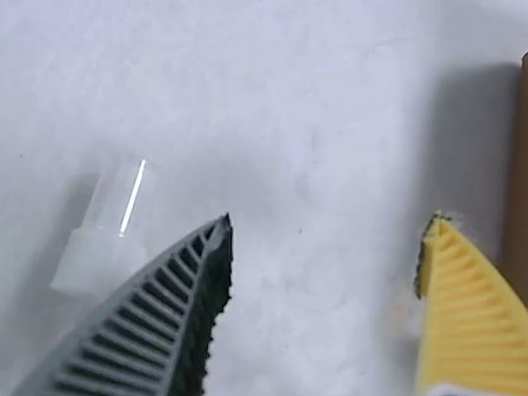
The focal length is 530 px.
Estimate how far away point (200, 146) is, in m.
0.187
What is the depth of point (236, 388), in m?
0.158
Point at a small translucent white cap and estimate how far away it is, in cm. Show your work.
Pixel: (105, 252)
Opposite edges: (89, 296), (144, 159)
Span in the image = √((144 - 89)² + (296 - 159)²) = 148 px
Actual span ≈ 4.6 cm
Depth = focal length · actual span / span in the image = 530 · 4.6 / 148 = 16.5 cm
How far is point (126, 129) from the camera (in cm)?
18.4
